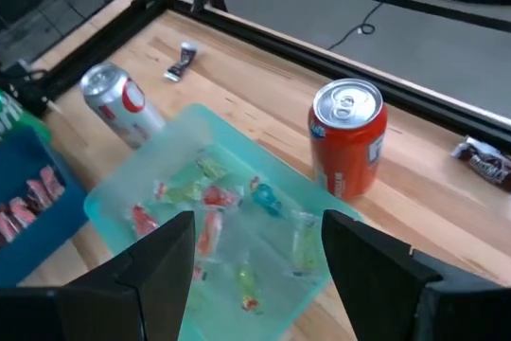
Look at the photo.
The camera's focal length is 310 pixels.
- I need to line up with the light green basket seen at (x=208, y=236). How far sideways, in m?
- Left 0.040 m
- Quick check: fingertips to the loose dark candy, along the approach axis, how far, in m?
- ~0.185 m
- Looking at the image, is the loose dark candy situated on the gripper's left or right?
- Right
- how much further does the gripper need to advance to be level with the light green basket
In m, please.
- ~0.204 m
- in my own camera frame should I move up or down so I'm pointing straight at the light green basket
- Down
